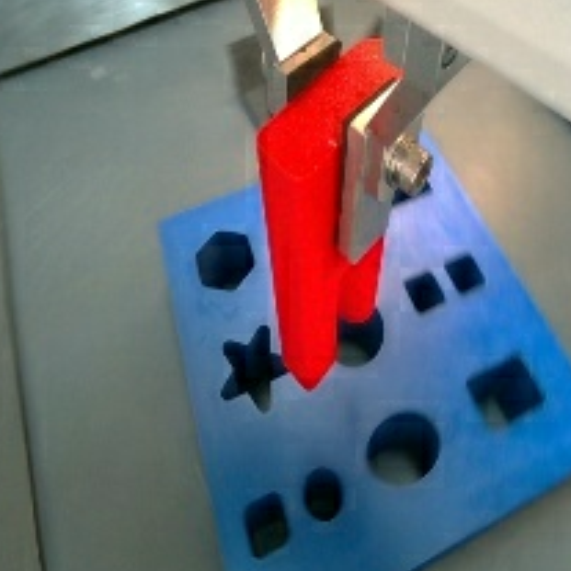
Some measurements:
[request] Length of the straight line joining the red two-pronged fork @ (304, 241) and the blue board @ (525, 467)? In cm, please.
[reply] Straight line: 19.1 cm.
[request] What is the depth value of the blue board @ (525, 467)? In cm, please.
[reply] Roughly 23.8 cm.
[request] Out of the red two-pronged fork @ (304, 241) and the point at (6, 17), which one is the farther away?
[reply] The point at (6, 17) lies farther out.
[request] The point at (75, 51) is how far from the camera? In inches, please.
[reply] The point at (75, 51) sits about 20.5 in away.
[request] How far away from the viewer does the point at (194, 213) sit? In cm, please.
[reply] Close to 33.2 cm.
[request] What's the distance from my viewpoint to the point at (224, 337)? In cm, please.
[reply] Roughly 28.3 cm.
